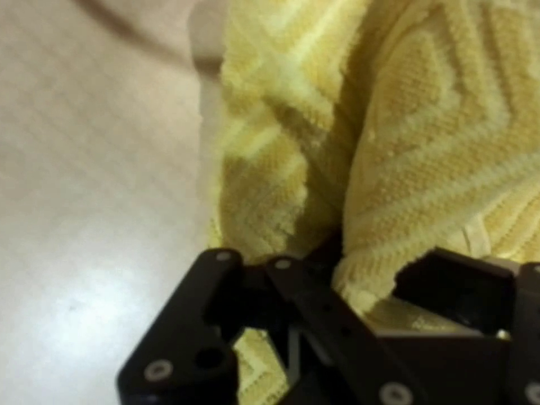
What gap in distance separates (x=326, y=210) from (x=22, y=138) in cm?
11.2

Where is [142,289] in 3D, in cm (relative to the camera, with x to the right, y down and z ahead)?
(-5.2, 3.6, 17.2)

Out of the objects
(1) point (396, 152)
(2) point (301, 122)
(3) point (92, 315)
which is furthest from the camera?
(3) point (92, 315)

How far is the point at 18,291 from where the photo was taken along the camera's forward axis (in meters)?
0.17

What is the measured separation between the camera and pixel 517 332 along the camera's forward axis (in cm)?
8.2

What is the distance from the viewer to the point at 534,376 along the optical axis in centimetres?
7.0

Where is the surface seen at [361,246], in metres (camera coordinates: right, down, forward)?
(0.027, 0.013, 0.119)

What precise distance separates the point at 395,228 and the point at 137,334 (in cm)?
12.0

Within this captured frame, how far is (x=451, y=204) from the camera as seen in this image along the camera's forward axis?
110 millimetres

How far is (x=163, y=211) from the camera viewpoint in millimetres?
166

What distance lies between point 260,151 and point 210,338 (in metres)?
0.08

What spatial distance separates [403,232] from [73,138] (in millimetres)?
121

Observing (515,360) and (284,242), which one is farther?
(284,242)

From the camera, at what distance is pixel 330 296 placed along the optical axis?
96 mm

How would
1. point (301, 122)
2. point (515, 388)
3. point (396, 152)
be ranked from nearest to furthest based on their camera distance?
point (515, 388) < point (396, 152) < point (301, 122)

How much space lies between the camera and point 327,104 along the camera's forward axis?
146 mm

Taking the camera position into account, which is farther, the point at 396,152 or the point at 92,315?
the point at 92,315

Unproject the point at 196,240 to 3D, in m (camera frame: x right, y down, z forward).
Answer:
(-0.030, 0.016, 0.171)

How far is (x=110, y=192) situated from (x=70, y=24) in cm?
6.0

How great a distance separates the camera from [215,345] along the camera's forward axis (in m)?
0.09

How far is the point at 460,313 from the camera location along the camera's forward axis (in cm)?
11.9

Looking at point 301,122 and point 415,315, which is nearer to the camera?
point 415,315
